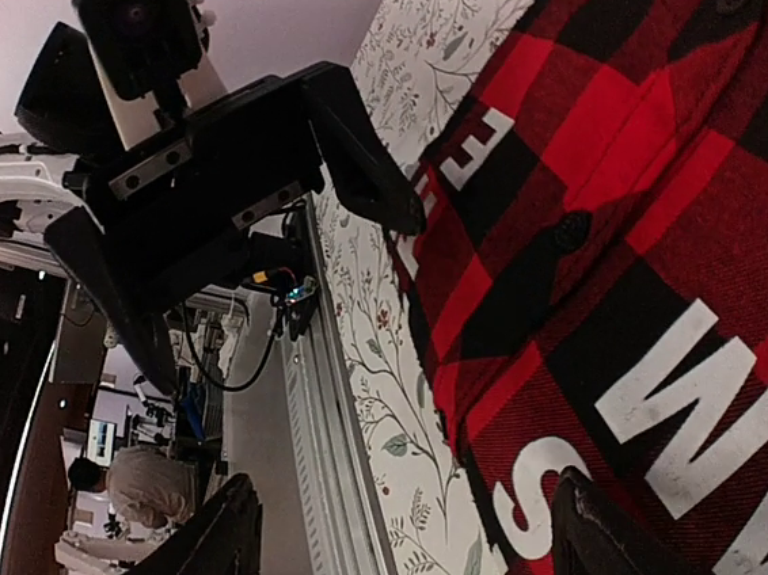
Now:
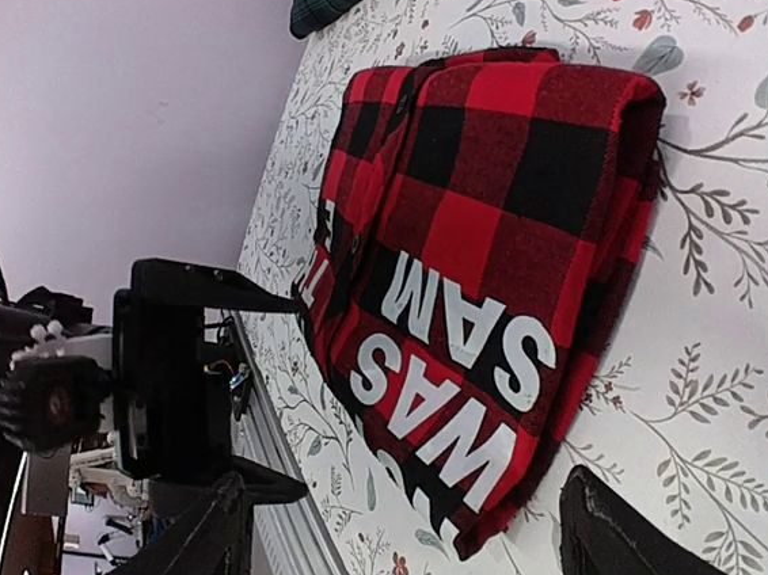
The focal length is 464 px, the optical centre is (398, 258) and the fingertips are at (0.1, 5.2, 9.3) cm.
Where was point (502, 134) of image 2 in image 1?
out of view
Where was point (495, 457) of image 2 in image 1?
out of view
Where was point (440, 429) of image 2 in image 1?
out of view
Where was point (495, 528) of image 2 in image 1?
out of view
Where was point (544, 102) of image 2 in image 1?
out of view
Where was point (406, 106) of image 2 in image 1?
[749, 6]
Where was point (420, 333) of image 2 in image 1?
[674, 494]
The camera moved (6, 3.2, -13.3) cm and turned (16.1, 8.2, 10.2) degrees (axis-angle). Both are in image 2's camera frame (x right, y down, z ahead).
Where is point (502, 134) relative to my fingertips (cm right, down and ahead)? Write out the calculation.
In image 1: out of view, so can't triangulate
Estimated depth ≈ 18.1 cm
Right of the camera ≈ 4.2 cm
Down from the camera ≈ -5.1 cm
From the fingertips = (right, down, depth) - fingertips = (4.2, -5.1, 18.1) - (0.1, 5.2, 9.3) = (4.1, -10.3, 8.8) cm
Between the fingers? no
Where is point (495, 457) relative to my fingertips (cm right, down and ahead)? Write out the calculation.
In image 1: out of view, so can't triangulate
Estimated depth ≈ 17.3 cm
Right of the camera ≈ 3.9 cm
Down from the camera ≈ 8.0 cm
From the fingertips = (right, down, depth) - fingertips = (3.9, 8.0, 17.3) - (0.1, 5.2, 9.3) = (3.8, 2.8, 8.0) cm
Between the fingers? no
